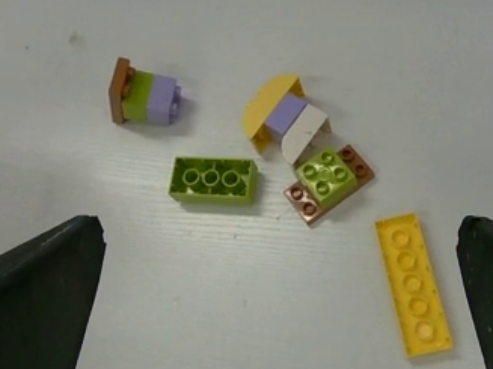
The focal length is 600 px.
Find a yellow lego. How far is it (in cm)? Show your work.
Location: (418, 301)
Edges: (396, 217), (430, 352)
Size in pixels = √((430 - 396)² + (352 - 217)²) = 139 px
Physical size ≈ 9.3 cm
Distance = focal length · physical size / size in pixels = 600 · 9.3 / 139 = 40.1 cm
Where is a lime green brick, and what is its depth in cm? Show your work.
Location: (327, 176)
Edges: (312, 159), (343, 197)
Size in pixels = √((343 - 312)² + (197 - 159)²) = 49 px
Physical size ≈ 3.6 cm
Distance = focal length · physical size / size in pixels = 600 · 3.6 / 49 = 44.1 cm
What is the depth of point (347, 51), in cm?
49.8
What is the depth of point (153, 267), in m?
0.455
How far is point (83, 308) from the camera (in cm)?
13.8
